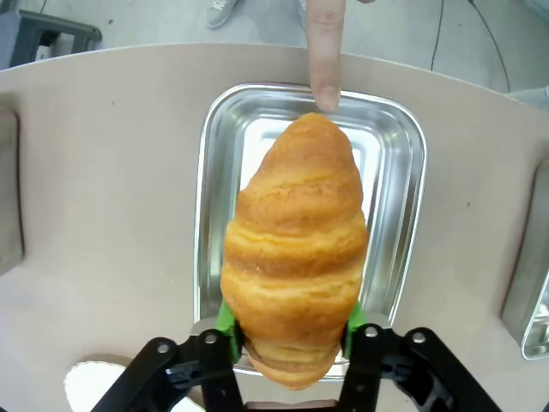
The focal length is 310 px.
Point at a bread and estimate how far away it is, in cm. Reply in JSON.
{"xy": [296, 249], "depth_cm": 10.3}
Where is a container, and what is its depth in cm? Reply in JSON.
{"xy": [207, 215], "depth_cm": 18.2}
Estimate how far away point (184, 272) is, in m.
0.245
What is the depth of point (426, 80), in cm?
19.9
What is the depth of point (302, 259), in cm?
10.3
